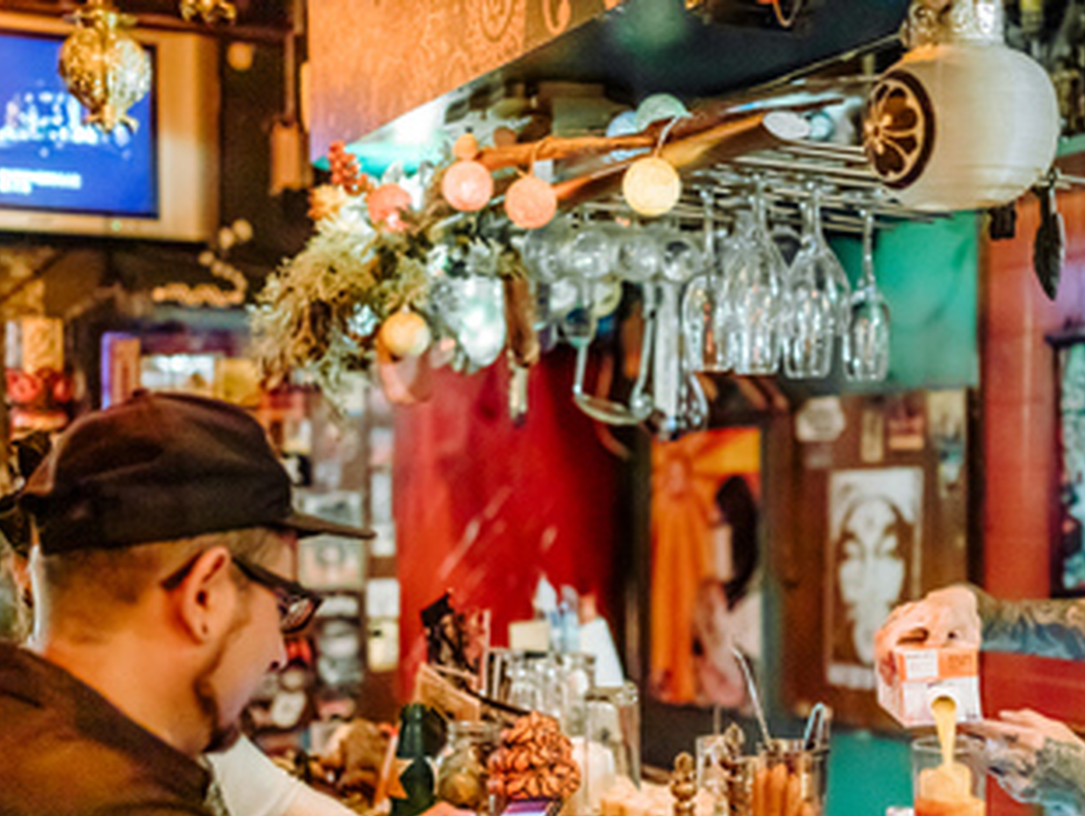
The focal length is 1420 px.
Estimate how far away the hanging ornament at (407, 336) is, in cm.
308.3
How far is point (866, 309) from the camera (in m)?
2.711
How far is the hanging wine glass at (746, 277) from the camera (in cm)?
251.4
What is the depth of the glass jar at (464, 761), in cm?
240.6
